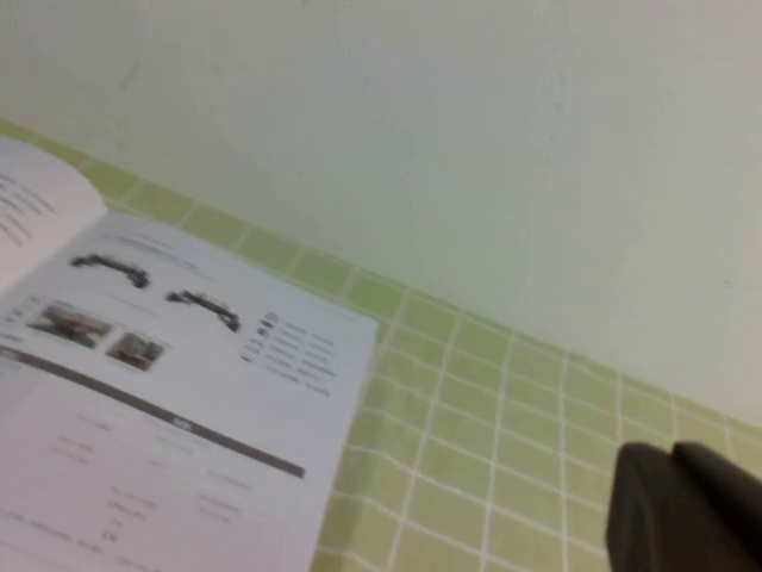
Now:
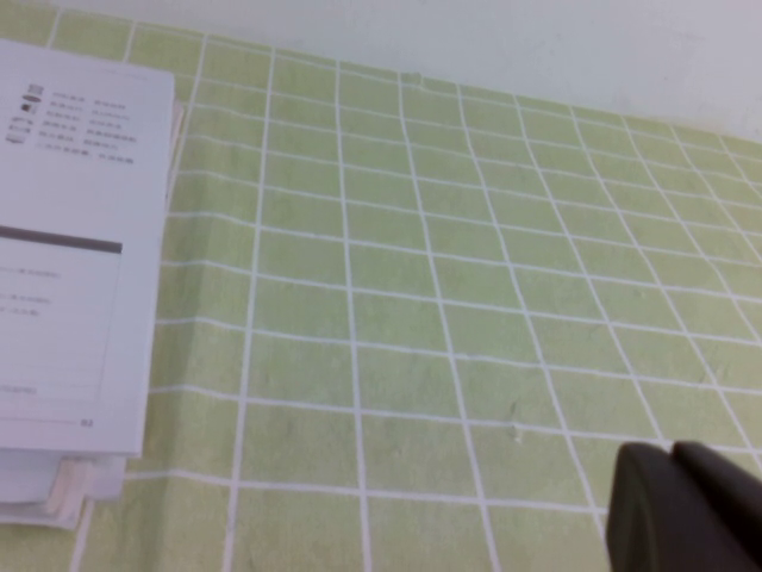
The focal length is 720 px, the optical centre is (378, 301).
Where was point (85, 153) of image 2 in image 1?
[295, 379]
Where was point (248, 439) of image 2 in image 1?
out of view
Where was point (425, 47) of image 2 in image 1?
[595, 334]
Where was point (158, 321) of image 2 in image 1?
[318, 545]
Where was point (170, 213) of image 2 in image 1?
[347, 445]
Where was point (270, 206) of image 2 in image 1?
[429, 456]
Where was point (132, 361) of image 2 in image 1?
out of view
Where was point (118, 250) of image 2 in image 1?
[301, 475]
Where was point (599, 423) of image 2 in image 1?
out of view
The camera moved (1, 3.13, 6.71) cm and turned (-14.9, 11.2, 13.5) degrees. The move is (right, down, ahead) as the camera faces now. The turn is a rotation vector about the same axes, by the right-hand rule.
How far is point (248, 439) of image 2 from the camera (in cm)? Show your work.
In image 1: out of view, so can't triangulate
Estimated depth ≈ 28.7 cm
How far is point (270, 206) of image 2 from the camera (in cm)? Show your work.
In image 1: (429, 456)
Lens distortion: small
Without the rotation = (429, 456) rotated by (14.9, -11.2, -13.5) degrees = (301, 268)
Shift in y = 268 − 206 = 62 px
Pixels from centre = 268 − 301 = -33 px
Depth = (focal length × move down − pixels from centre × move ahead) ÷ shift = (720 × 3.13 − (-33) × 6.71) ÷ 62 = (2253.6 − (-221.43)) ÷ 62 = 2475.03 ÷ 62 = 39.9 cm
